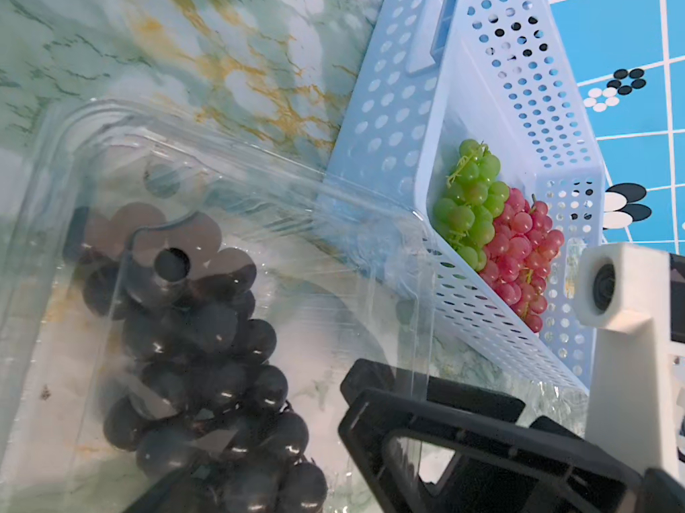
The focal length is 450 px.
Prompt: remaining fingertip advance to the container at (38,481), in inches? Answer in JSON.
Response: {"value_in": 1.5}

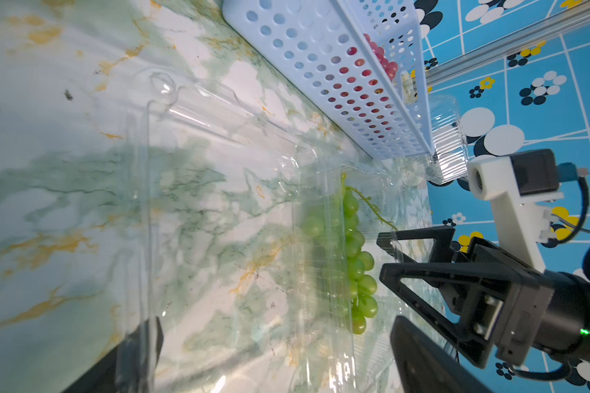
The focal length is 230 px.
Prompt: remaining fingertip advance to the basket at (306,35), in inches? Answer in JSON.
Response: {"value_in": 6.4}

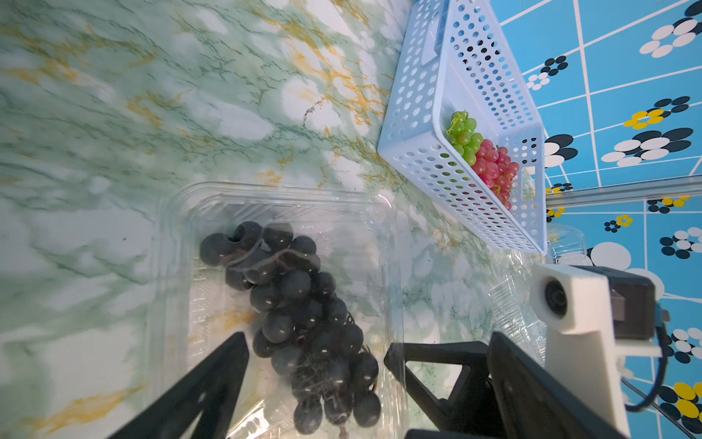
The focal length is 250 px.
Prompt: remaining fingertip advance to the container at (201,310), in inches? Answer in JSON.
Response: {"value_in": 1.8}

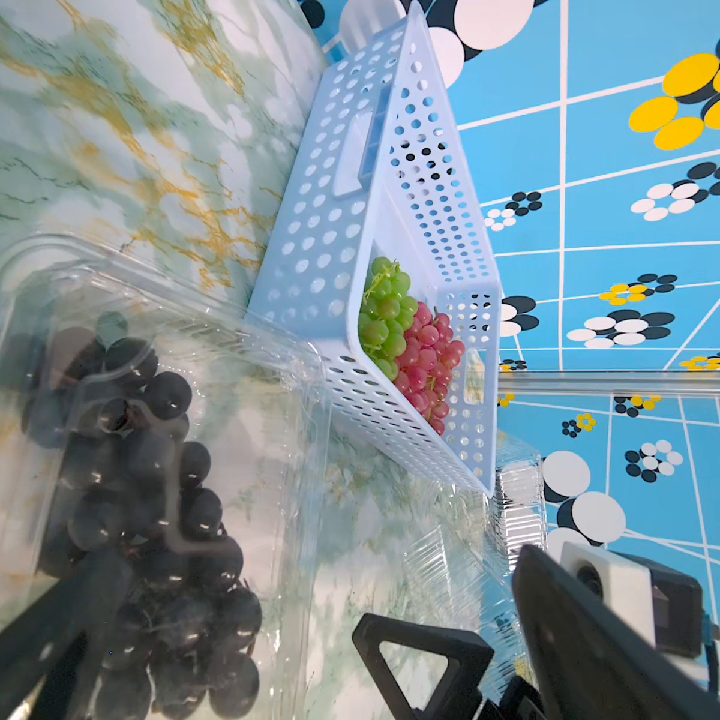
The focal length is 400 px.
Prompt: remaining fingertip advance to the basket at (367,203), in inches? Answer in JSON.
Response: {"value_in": 5.9}

